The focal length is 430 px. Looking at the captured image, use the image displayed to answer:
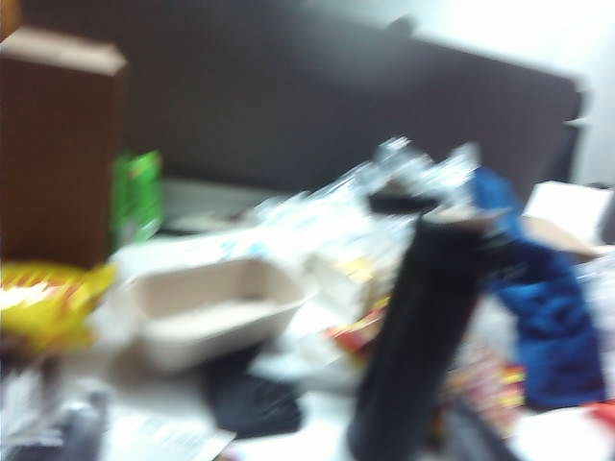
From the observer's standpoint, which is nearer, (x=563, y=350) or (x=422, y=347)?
(x=422, y=347)

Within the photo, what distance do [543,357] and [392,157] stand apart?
320 mm

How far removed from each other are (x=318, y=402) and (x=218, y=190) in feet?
1.405

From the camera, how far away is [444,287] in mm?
283

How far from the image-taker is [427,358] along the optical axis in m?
0.302

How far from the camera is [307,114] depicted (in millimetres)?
727

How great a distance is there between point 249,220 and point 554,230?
56.3 centimetres

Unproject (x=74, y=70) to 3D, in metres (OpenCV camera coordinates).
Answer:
(-0.199, -0.133, 0.362)

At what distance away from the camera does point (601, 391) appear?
481mm

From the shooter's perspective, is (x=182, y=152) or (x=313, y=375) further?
(x=182, y=152)

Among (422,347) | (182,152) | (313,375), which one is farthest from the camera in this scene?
(182,152)

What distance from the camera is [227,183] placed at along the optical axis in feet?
2.442

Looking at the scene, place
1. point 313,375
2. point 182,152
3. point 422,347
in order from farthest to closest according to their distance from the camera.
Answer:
point 182,152, point 313,375, point 422,347

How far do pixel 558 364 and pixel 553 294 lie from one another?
87 mm

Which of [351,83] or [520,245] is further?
[351,83]

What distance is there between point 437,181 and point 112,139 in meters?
0.380

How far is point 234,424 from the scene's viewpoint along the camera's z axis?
0.345 m

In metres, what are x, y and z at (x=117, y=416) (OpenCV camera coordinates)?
(-0.149, 0.139, 0.330)

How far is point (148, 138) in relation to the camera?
2.231 feet

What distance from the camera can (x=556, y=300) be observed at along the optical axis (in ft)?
1.687

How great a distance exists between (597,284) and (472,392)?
268 millimetres

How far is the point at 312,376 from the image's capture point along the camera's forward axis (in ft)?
1.347

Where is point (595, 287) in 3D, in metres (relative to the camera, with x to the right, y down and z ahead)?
(0.342, 0.069, 0.536)
